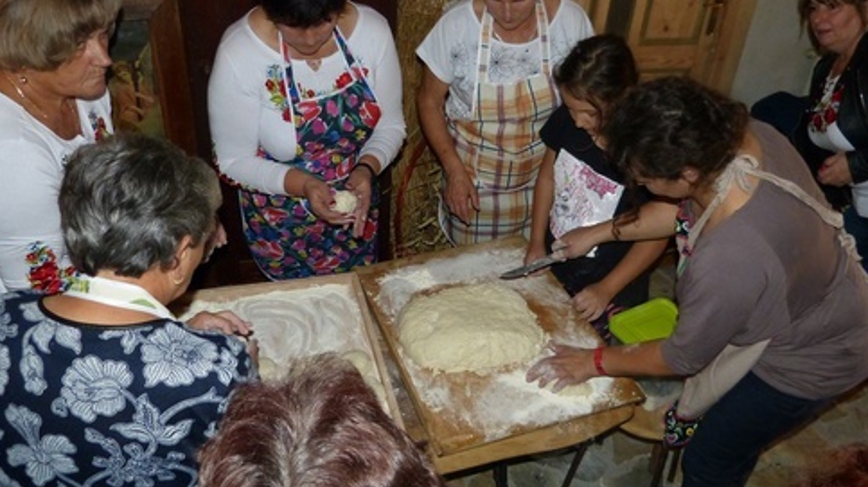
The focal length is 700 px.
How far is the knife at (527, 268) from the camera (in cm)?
246.3
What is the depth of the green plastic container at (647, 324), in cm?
259.4
